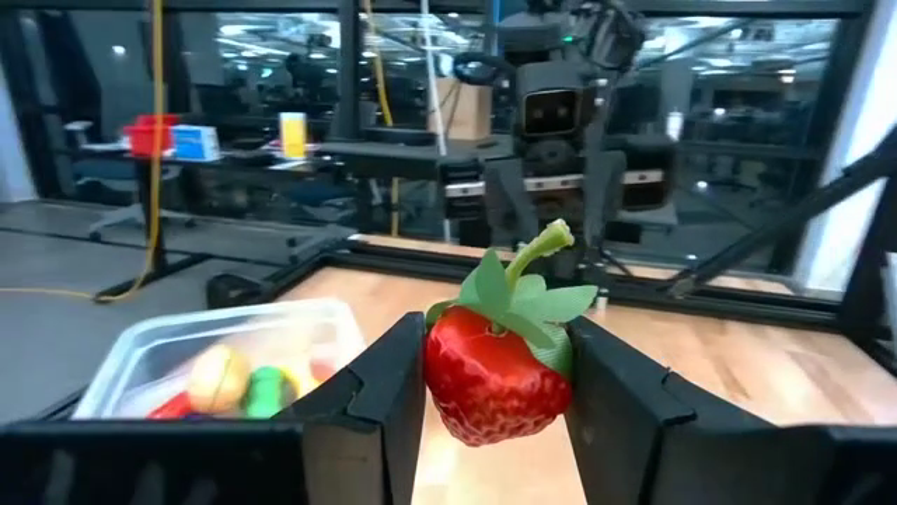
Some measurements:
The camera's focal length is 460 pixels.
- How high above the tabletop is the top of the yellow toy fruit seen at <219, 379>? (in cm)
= 7.5
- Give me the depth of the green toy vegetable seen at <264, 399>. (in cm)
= 32.5
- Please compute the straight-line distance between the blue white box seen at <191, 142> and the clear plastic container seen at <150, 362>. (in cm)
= 193.5
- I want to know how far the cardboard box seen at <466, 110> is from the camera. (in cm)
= 113.7
